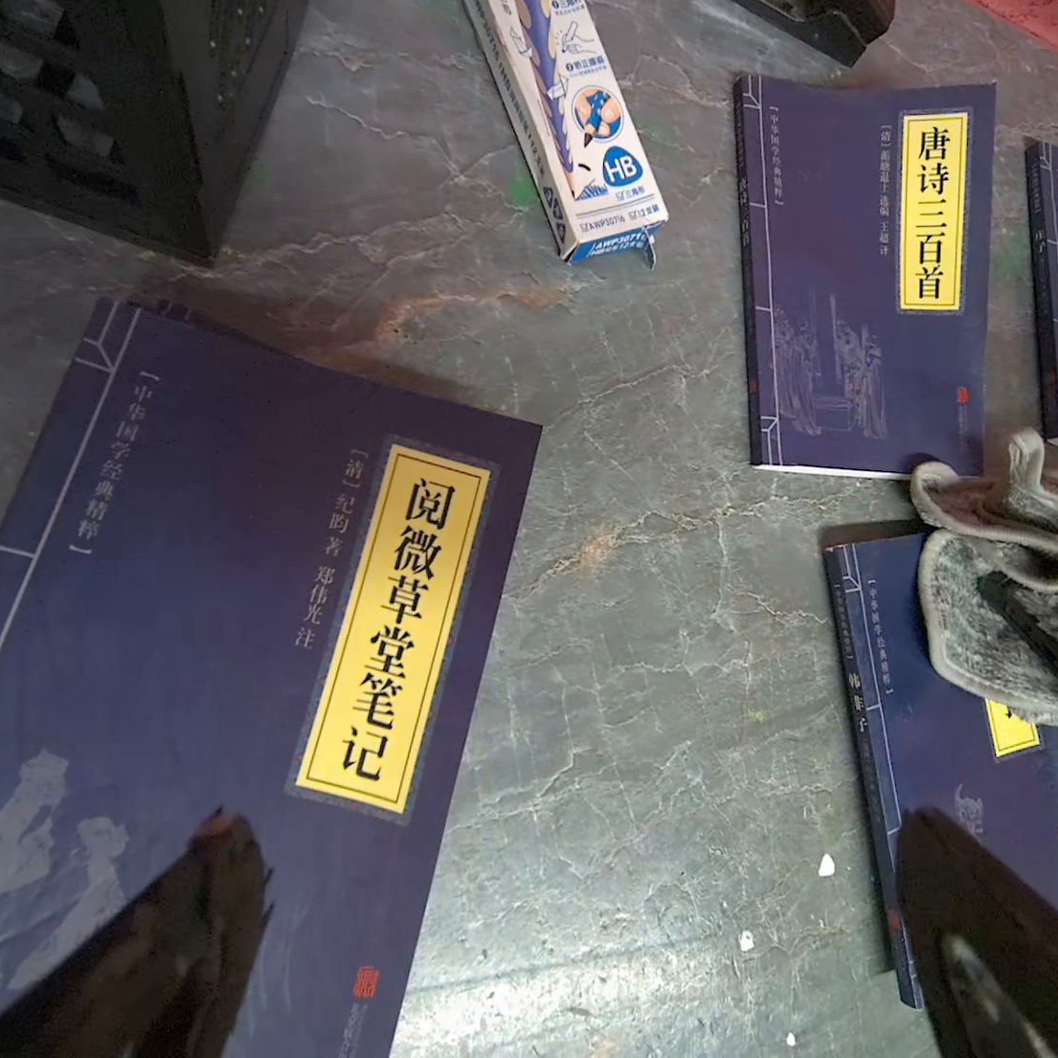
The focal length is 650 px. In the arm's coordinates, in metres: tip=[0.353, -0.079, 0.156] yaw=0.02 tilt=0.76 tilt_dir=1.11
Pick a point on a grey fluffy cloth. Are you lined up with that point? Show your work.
Grey fluffy cloth: pixel (1031, 521)
Where the gripper would land if lowered straight down: (447, 737)
Gap right in the image ≈ 0.268 m
Gap up in the image ≈ 0.070 m
Image right, in the arm's axes = (cos(yaw), sin(yaw)) = (cos(0.02), sin(0.02)) = (1.000, 0.020)
Image up, in the arm's axes = (-sin(yaw), cos(yaw)) = (-0.020, 1.000)
Move = gap right · image right + gap up · image up = 0.268 · (1.000, 0.020) + 0.070 · (-0.020, 1.000) = (0.267, 0.075) m
Goal = tip + move = (0.353, -0.079) + (0.267, 0.075) = (0.620, -0.004) m
Length of the move = √(0.267² + 0.075²) = 0.277 m
Lined up (within 0.02 m)? 0.277 ≥ 0.02, so no
